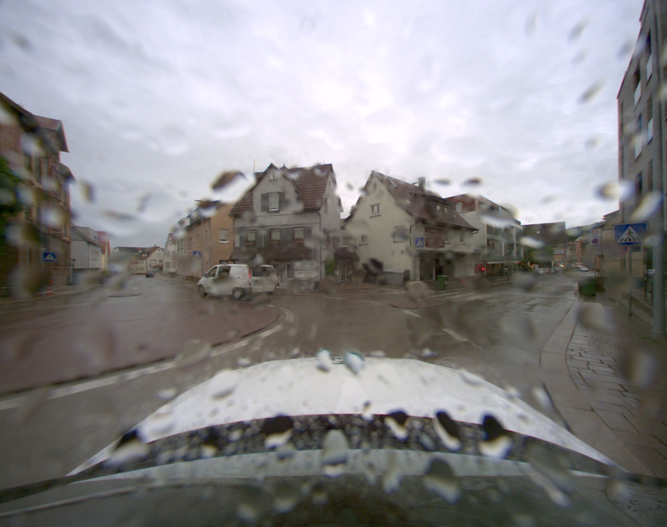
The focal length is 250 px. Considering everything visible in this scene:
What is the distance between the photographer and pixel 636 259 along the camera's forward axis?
2661cm

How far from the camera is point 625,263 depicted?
27.2 metres

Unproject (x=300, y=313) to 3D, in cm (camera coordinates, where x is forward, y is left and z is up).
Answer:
(842, 128, -170)

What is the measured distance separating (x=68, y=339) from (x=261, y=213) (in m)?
14.7

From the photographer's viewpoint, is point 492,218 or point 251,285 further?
point 492,218

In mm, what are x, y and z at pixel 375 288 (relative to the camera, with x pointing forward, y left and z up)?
(18484, -2775, -1903)

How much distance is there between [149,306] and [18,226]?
54.0 ft

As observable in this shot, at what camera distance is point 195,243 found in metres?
30.5

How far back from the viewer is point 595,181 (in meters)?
9.04

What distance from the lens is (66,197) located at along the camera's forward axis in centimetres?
2962

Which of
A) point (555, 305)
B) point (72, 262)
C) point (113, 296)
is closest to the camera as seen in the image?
point (555, 305)

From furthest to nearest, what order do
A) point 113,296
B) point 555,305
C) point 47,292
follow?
1. point 47,292
2. point 113,296
3. point 555,305

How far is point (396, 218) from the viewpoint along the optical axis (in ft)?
70.8

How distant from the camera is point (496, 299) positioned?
1258 cm

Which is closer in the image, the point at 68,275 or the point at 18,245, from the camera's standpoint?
the point at 18,245

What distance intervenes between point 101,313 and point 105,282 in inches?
1550

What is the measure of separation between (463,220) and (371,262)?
1195cm

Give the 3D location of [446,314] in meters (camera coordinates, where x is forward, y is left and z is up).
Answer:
(8.29, -3.59, -1.71)

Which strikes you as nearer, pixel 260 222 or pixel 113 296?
pixel 113 296

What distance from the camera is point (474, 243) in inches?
1283

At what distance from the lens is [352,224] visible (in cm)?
2579

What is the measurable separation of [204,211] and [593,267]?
31.0 m

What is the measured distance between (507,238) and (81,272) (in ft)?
206
